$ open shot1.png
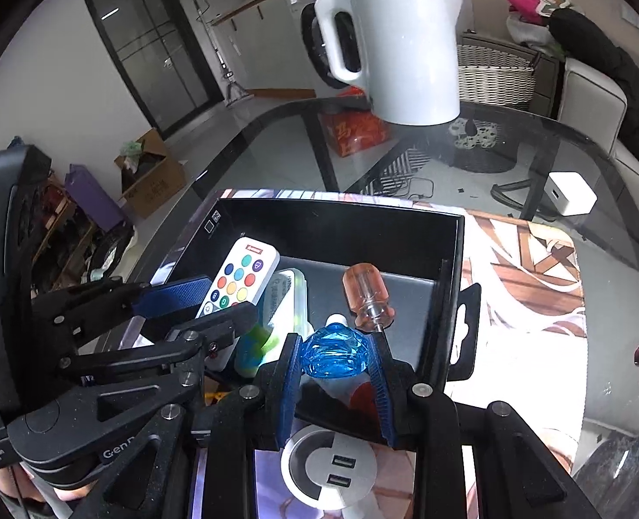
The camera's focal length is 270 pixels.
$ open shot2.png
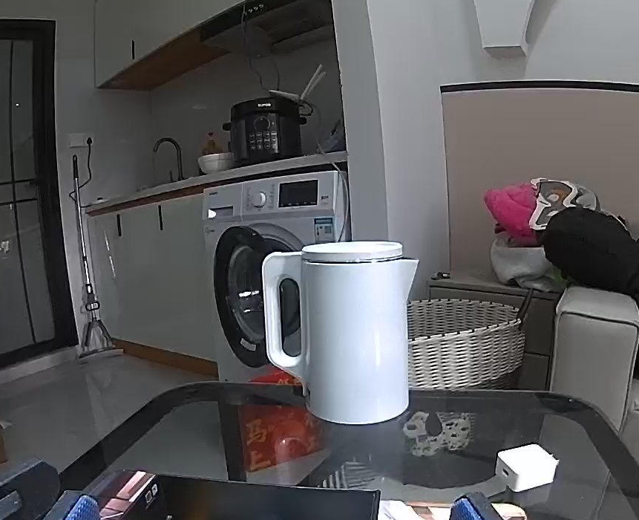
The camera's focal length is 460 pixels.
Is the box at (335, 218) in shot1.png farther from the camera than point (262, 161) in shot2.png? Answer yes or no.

No

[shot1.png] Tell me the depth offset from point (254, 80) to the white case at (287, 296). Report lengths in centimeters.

-167.7 cm

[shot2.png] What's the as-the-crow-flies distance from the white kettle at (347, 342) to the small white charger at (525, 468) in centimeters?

26.2 cm

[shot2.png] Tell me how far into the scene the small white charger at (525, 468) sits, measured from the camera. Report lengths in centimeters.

38.6 cm

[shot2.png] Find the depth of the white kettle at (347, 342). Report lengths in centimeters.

55.6 cm

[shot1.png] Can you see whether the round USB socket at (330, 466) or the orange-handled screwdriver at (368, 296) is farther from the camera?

The orange-handled screwdriver

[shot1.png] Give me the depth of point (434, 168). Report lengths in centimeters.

26.7 cm

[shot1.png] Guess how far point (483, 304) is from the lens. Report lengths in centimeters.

16.6 cm

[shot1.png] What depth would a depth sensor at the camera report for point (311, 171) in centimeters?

31.9 cm

